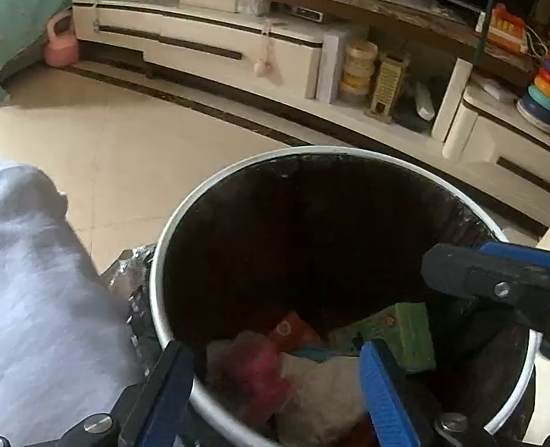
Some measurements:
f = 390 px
What's the range from the camera to the pink wrapper? [centimetres]
=> 19.5 cm
Do you have the round black-lined trash bin in sight?
=> yep
Pick the farther one: point (72, 80) or the green carton.
=> point (72, 80)
Report the depth value at point (178, 155). [centimetres]
=> 103.1 cm
Where in the image do you see the TV stand, and how far from the camera (in centimetres)?
=> (271, 41), 99.7 cm
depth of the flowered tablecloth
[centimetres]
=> I don't see the flowered tablecloth anywhere in the frame.
